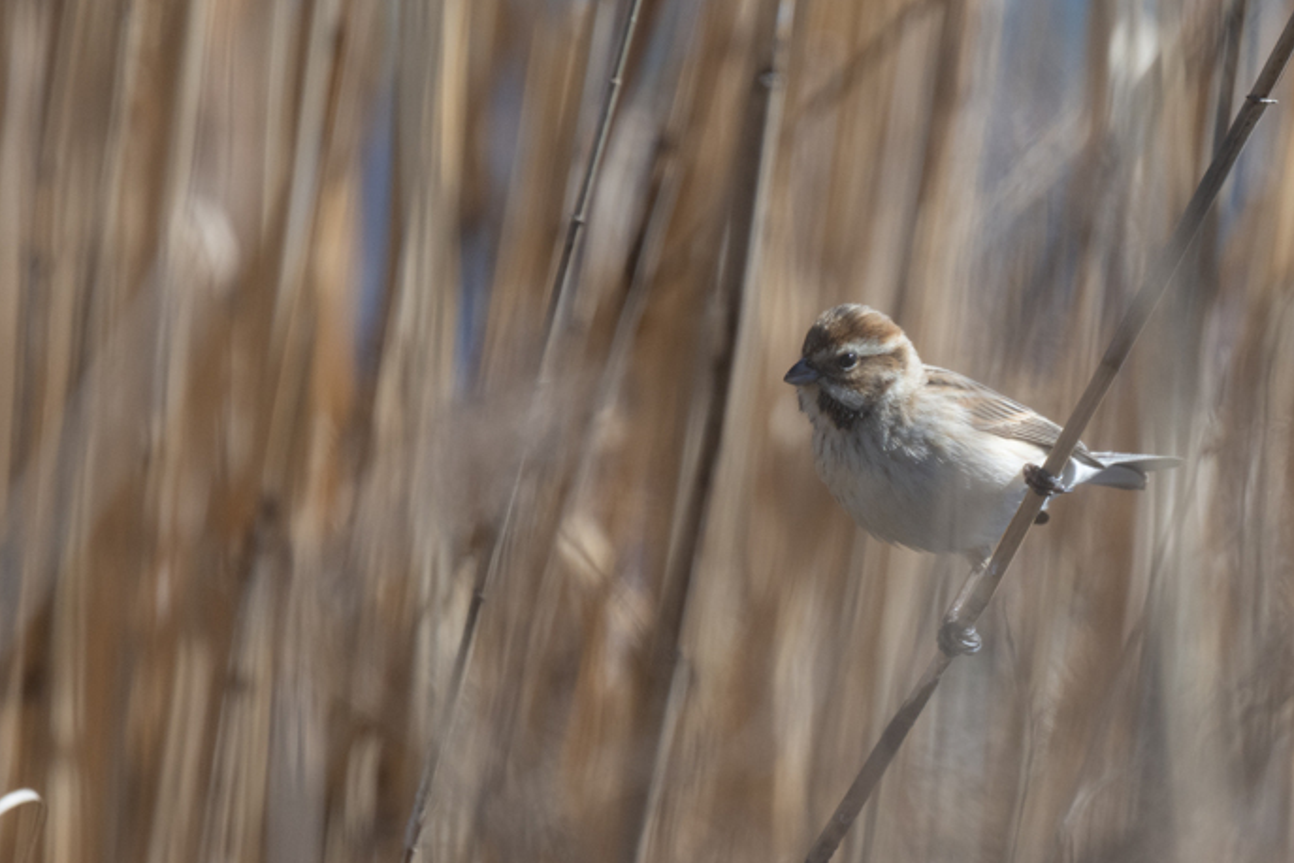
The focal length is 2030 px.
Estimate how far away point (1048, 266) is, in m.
0.678
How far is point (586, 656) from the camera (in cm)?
76.8
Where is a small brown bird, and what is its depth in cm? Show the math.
Position in the image: (927, 438)
Edge pixels: (784, 375), (1138, 488)
Size in the image = √((1138 - 784)² + (488 - 375)²) = 372 px
Physical size ≈ 12.9 cm
Depth = focal length × physical size / size in the image = 2030 × 12.9 / 372 = 70.4 cm
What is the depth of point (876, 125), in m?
0.715
